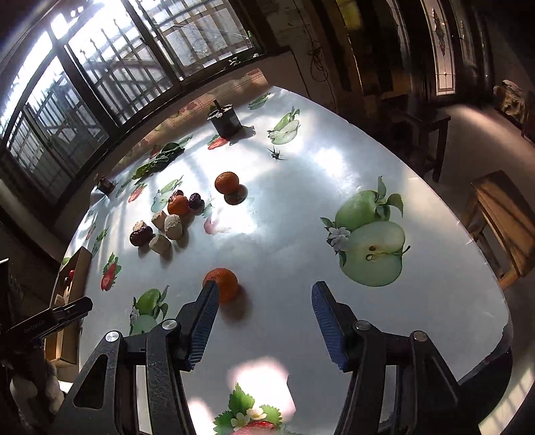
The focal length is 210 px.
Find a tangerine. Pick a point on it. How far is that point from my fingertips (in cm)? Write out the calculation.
Where the fingertips would meet: pixel (266, 287), depth ≈ 12.9 cm
Tangerine: pixel (225, 280), depth ≈ 16.9 cm
Ahead = object depth - fingertip depth = 16.9 - 12.9 = 4.0 cm
Right of the fingertips ≈ -3.4 cm
Down from the fingertips ≈ 0.5 cm
Total distance = sqrt(ahead^2 + right^2 + down^2) = sqrt(4.0^2 + (-3.4)^2 + 0.5^2) = 5.3 cm
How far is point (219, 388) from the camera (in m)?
0.129
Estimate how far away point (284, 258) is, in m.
0.184
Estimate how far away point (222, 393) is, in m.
0.126
